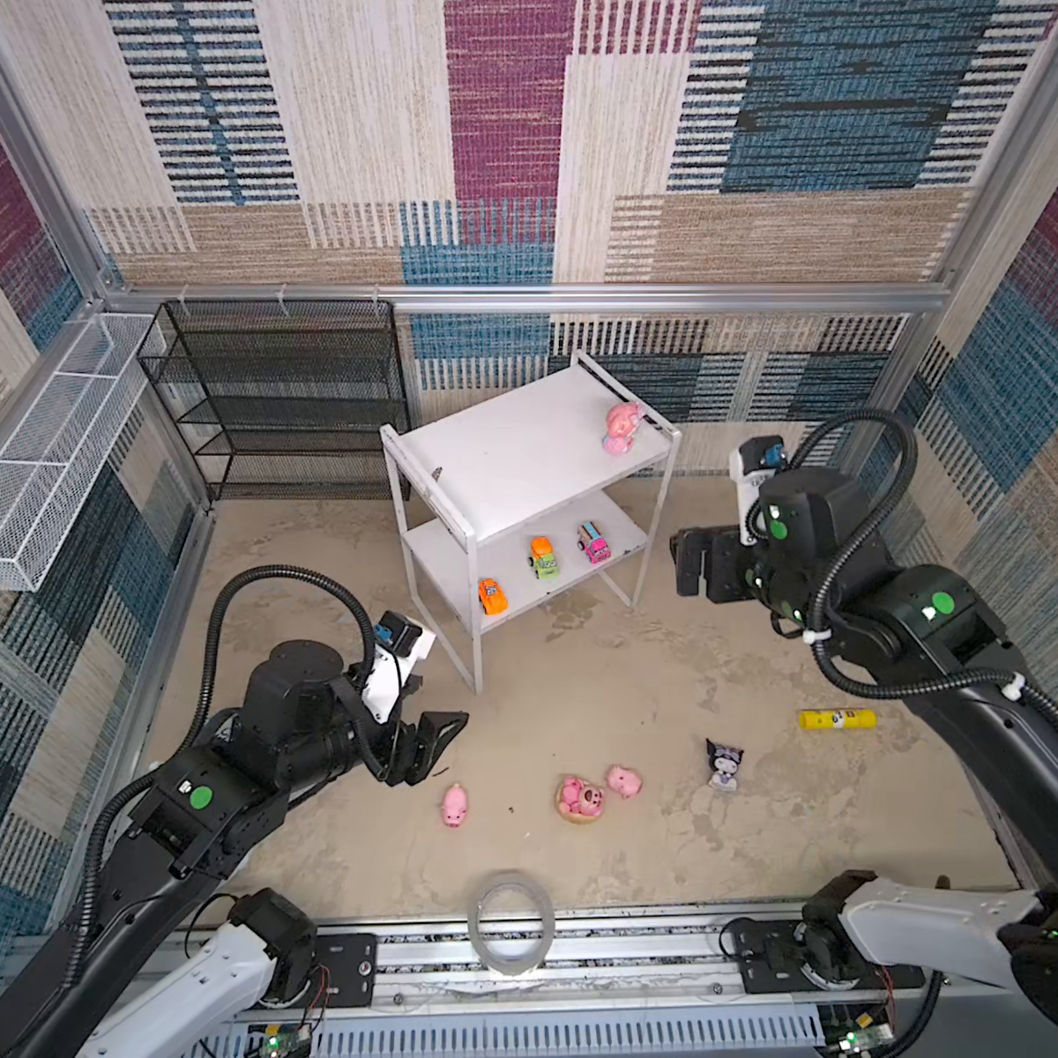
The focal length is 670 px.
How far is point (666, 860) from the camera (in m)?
0.831
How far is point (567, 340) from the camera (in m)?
1.054
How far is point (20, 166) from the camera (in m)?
0.798
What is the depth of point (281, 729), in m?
0.495
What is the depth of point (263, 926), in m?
0.650
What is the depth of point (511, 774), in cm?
89.2
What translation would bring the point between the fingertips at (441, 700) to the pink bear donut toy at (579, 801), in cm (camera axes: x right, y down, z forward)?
16.1, 16.0, 14.7
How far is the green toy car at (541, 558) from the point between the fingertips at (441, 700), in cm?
26.6
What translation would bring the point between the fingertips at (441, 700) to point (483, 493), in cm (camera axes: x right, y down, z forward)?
4.2, -21.9, 6.2
